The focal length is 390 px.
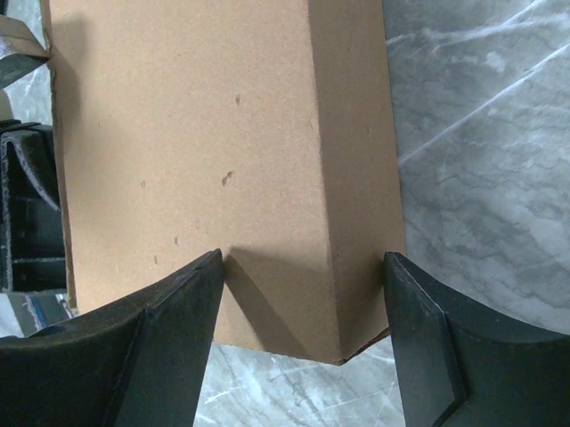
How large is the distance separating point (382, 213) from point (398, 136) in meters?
0.04

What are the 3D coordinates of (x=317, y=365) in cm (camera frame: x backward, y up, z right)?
(-20.6, -8.1, 1.8)

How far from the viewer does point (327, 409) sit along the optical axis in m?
0.20

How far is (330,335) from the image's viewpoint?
12.3cm

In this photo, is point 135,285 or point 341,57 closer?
point 341,57

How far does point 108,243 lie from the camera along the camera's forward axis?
0.21 metres

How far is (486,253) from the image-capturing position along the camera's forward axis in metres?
0.15

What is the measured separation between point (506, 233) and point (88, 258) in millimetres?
211

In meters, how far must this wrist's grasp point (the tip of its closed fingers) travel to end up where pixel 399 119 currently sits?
0.07

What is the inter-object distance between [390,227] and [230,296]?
0.07 m

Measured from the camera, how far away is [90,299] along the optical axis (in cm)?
22.7

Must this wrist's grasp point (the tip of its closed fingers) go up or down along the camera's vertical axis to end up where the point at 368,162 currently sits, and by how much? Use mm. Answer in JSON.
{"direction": "up", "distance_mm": 37}

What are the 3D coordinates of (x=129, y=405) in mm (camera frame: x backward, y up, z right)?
(-78, -37, -30)

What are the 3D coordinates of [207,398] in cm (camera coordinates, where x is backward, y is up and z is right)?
(-27.1, -12.8, -5.3)

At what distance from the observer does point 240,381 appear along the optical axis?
248 mm

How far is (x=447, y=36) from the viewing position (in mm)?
151

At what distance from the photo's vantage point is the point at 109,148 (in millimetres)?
203

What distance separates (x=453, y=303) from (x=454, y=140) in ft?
0.29

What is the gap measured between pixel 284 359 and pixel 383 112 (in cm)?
14.6

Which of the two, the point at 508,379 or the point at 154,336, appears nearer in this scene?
the point at 508,379

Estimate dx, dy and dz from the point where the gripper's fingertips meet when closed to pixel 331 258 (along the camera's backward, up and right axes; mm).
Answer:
(27, 4, 7)

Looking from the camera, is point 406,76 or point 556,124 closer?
point 556,124

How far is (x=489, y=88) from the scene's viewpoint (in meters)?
0.14

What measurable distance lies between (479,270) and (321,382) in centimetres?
10.5

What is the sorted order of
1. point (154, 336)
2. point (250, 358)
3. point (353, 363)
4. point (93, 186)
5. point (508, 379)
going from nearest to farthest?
point (508, 379)
point (154, 336)
point (353, 363)
point (93, 186)
point (250, 358)

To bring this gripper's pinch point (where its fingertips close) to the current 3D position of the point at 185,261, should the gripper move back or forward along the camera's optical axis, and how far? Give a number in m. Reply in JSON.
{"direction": "forward", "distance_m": 0.020}

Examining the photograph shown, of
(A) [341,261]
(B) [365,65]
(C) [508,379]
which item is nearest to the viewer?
(C) [508,379]
